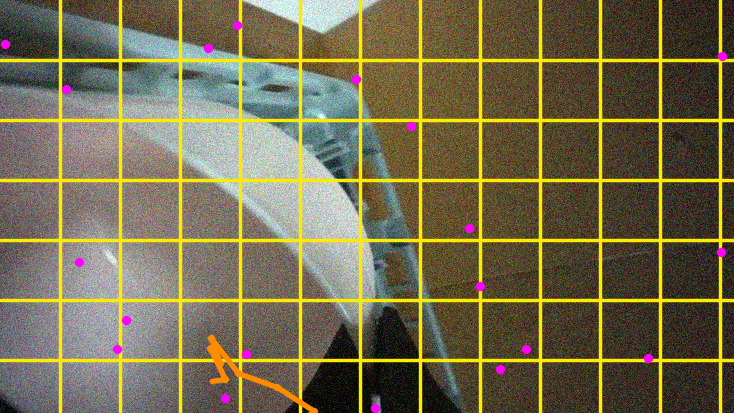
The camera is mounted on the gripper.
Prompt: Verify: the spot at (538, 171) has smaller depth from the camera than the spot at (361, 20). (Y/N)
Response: Y.

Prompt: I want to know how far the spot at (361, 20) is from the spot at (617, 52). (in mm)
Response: About 312 millimeters.

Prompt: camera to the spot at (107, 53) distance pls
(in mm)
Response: About 164 millimeters.

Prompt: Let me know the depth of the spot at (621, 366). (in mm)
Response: About 443 millimeters.

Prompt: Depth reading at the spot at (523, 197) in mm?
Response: About 458 millimeters.

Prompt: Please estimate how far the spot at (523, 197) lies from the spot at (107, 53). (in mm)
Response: About 432 millimeters.

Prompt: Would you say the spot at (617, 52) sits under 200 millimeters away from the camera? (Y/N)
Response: N.

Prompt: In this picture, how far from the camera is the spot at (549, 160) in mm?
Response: About 438 millimeters.

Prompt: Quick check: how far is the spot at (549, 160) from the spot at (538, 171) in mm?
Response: About 18 millimeters.

